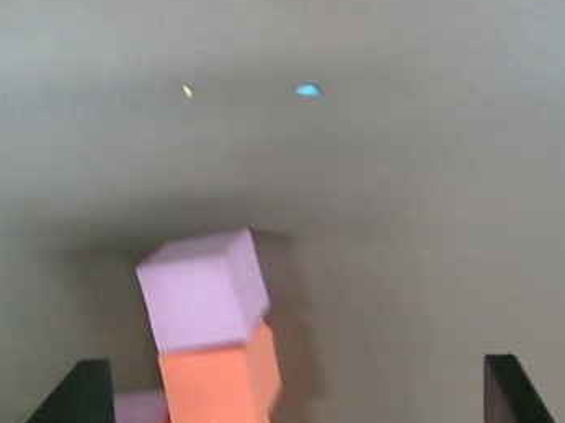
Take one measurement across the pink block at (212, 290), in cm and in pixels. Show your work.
Real size ≈ 7.9 cm
Edge pixels: (147, 307), (261, 279)
Size in pixels = √((261 - 147)² + (307 - 279)²) = 117 px
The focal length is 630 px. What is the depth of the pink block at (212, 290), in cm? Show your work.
Distance = focal length · real size / size in pixels = 630 · 7.9 / 117 = 42.5 cm
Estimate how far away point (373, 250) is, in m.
0.45
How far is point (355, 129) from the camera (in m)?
0.44
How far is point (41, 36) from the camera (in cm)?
46.0
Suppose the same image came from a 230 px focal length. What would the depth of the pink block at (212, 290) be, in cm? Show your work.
Distance = focal length · real size / size in pixels = 230 · 7.9 / 117 = 15.5 cm
